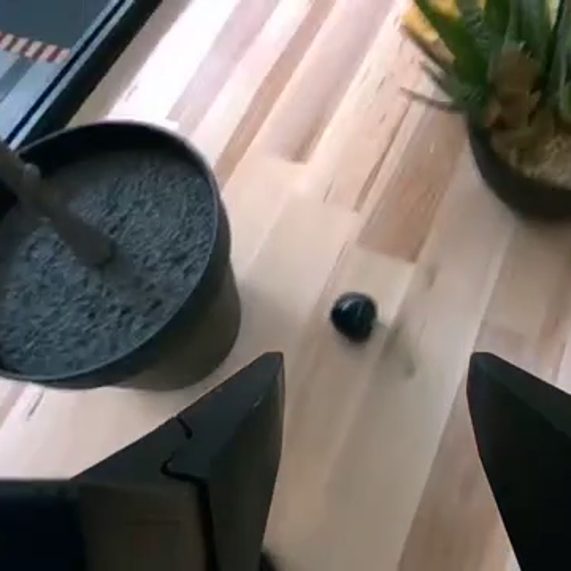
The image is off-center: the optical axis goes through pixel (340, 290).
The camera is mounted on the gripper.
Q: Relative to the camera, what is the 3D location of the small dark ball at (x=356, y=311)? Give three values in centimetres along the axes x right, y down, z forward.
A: (0.9, 1.1, 26.6)
